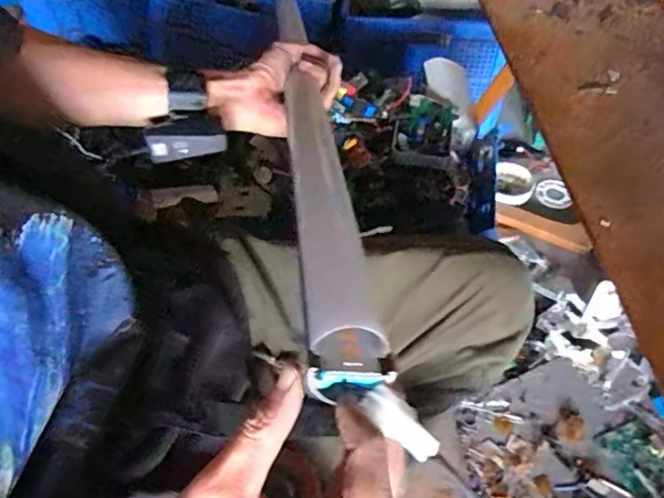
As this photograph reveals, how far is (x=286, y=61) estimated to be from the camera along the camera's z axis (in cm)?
57.7

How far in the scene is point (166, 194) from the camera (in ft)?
2.849

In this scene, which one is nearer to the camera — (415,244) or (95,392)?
(95,392)

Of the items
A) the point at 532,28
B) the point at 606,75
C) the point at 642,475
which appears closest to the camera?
the point at 606,75

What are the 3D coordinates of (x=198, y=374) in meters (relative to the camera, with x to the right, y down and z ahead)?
(-0.113, 0.106, 0.472)

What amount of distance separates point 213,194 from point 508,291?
0.474 metres

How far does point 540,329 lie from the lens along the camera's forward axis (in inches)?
46.09

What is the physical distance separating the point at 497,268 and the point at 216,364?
1.028ft

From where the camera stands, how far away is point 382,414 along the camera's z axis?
240 millimetres

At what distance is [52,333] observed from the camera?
1.171 feet

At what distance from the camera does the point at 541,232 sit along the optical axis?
1.368m

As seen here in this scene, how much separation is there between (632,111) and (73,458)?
542 mm

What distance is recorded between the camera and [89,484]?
37.0 centimetres

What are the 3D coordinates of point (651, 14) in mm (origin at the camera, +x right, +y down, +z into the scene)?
(338, -248, 606)

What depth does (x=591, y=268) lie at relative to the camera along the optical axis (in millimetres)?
1310

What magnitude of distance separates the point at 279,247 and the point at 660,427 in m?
0.885

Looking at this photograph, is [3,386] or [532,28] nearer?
[3,386]

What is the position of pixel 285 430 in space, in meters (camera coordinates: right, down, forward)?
(-0.021, 0.080, 0.244)

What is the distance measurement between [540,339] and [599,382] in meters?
0.136

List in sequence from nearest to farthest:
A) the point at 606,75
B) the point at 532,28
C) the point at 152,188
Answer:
the point at 606,75 < the point at 532,28 < the point at 152,188

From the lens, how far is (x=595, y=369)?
3.711 ft

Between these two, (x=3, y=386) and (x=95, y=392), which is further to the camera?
(x=95, y=392)

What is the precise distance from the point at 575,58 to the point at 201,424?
50.3cm
